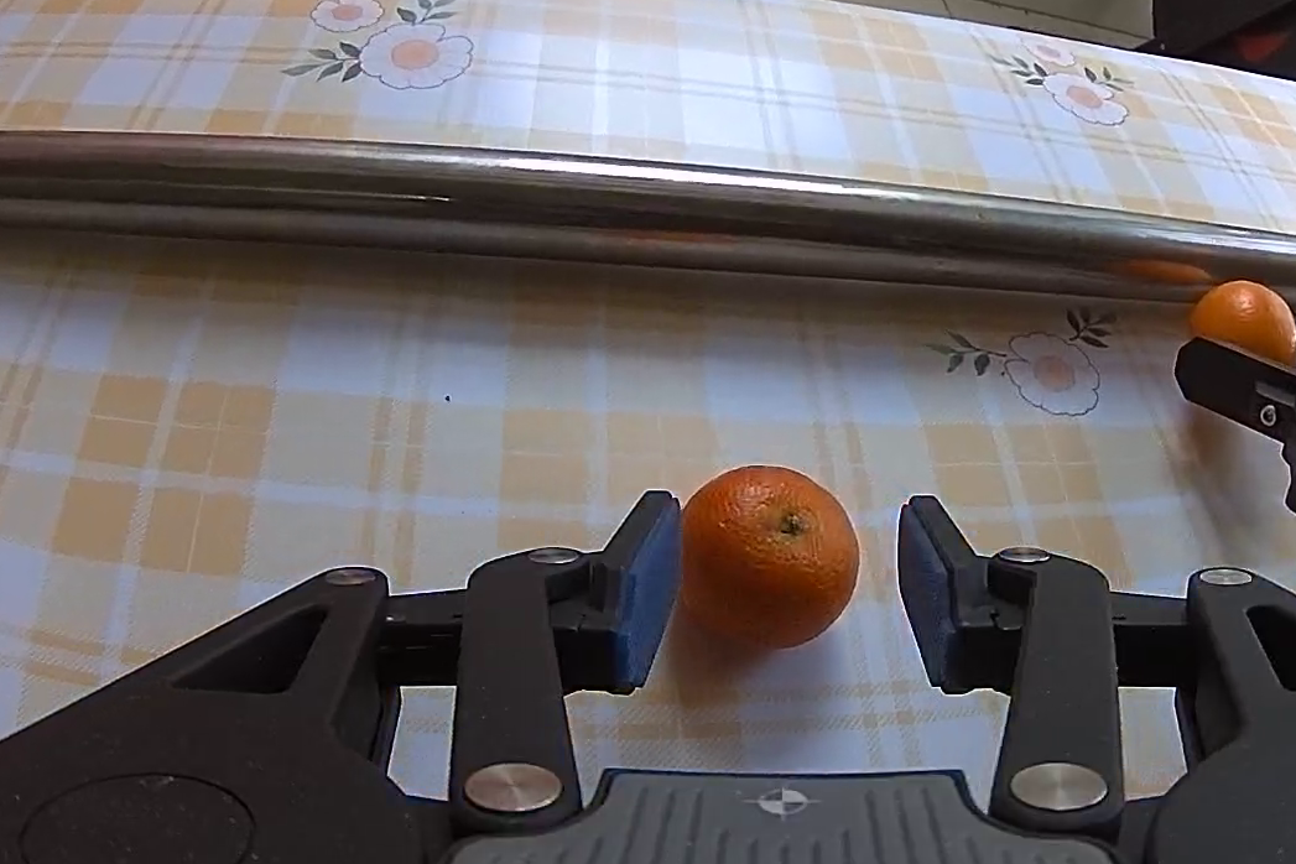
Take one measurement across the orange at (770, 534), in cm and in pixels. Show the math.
True span ~ 3.6 cm
Opposite edges: (766, 645), (773, 466)
Apparent span = sqrt((773 - 766)**2 + (645 - 466)**2) = 179 px
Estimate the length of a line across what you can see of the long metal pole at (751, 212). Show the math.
True span ~ 2.6 cm
Opposite edges: (748, 271), (754, 171)
Apparent span = sqrt((754 - 748)**2 + (271 - 171)**2) = 100 px
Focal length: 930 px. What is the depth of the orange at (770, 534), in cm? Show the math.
Distance from the camera = focal length * true span / apparent span = 930 * 3.6 / 179 = 18.7 cm
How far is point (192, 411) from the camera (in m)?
0.184
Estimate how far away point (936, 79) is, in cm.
35.5
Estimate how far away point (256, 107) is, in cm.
25.5
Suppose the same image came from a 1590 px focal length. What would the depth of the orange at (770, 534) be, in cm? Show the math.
Distance from the camera = focal length * true span / apparent span = 1590 * 3.6 / 179 = 32.0 cm
